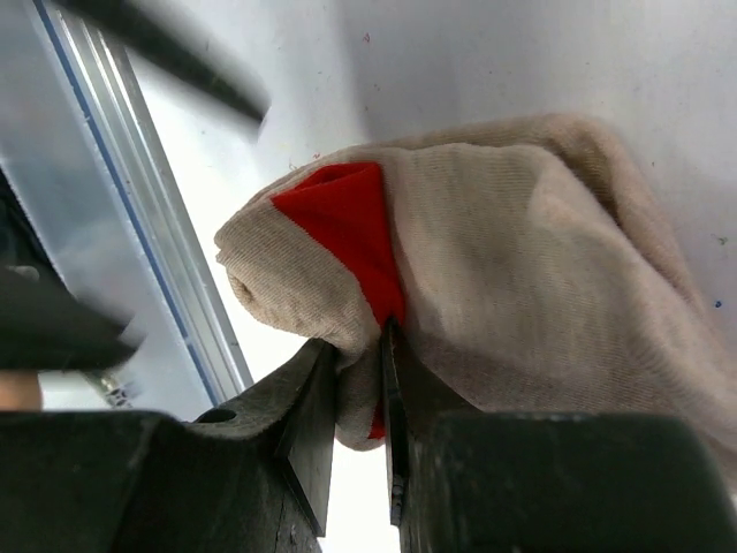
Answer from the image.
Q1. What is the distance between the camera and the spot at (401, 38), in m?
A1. 0.108 m.

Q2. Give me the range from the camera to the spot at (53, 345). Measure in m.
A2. 0.066 m.

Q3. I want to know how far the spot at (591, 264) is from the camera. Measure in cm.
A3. 9.0 cm.

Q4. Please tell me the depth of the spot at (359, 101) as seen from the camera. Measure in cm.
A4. 12.6 cm.

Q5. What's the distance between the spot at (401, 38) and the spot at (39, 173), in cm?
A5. 49.1 cm.

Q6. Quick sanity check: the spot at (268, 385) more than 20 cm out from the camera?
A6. No.

